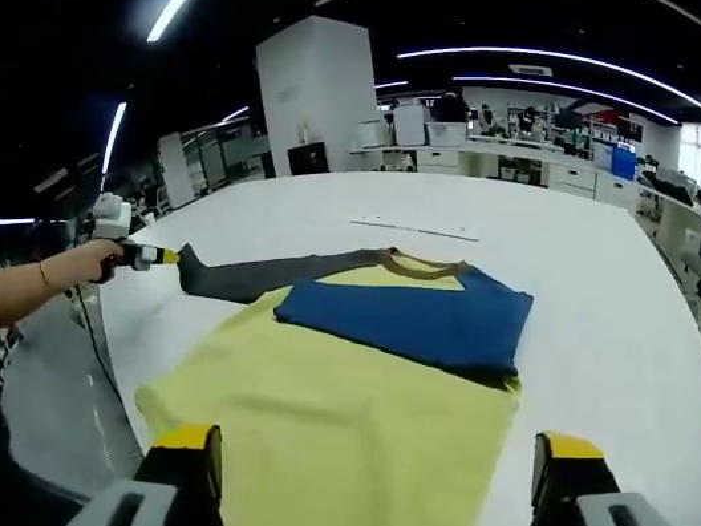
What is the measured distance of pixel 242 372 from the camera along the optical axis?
274 millimetres

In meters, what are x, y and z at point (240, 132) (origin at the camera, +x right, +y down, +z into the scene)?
(-2.610, -3.170, 5.809)

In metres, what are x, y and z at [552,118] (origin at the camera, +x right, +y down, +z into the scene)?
(3.952, -3.161, 4.070)

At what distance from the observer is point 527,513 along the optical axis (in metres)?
0.10

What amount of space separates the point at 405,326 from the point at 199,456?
10.14 inches

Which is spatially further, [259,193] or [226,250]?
[259,193]

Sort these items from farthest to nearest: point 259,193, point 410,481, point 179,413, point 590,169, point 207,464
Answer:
point 590,169 → point 259,193 → point 179,413 → point 410,481 → point 207,464

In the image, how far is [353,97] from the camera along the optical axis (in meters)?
2.95

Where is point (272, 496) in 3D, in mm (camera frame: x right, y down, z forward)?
(-64, 170, 151)

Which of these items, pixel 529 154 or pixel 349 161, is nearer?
pixel 529 154

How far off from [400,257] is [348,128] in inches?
117.53

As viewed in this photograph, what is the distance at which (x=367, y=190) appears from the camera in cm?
92.6

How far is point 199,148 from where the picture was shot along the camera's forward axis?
17.812 ft

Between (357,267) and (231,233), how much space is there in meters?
0.49

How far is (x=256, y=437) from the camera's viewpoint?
0.20 metres

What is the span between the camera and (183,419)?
0.726 feet

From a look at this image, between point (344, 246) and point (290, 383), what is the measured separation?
31.7 cm

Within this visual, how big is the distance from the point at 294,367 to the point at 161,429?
0.565 feet

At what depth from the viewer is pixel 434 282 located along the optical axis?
370 mm

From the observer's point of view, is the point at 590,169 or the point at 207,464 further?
the point at 590,169

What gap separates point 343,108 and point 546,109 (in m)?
4.63

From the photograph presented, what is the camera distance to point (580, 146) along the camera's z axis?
3.70 m

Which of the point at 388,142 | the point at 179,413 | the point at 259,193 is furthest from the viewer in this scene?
the point at 388,142
